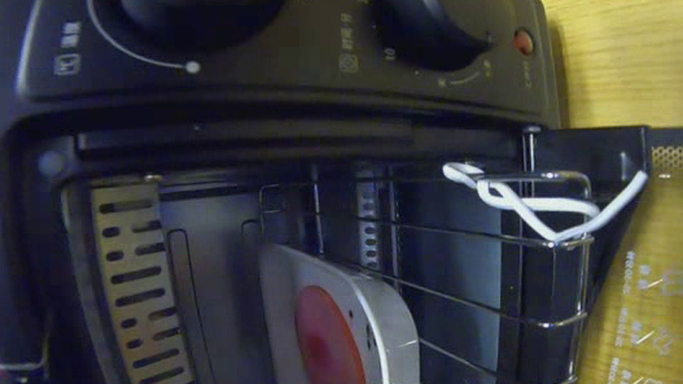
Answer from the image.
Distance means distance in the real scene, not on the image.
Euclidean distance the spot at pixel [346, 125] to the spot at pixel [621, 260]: 4.6 inches.
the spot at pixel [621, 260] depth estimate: 5.3 inches.
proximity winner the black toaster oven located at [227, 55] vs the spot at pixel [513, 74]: The black toaster oven located at [227, 55].
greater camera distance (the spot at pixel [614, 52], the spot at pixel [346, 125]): The spot at pixel [614, 52].
